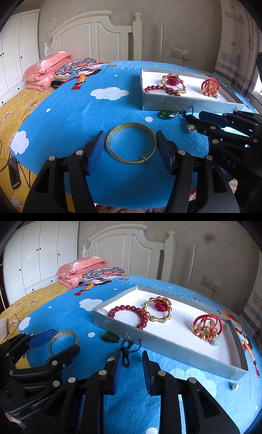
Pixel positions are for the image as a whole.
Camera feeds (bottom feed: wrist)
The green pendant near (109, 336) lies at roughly 15.2cm from the camera.
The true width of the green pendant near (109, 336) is 1.6cm.
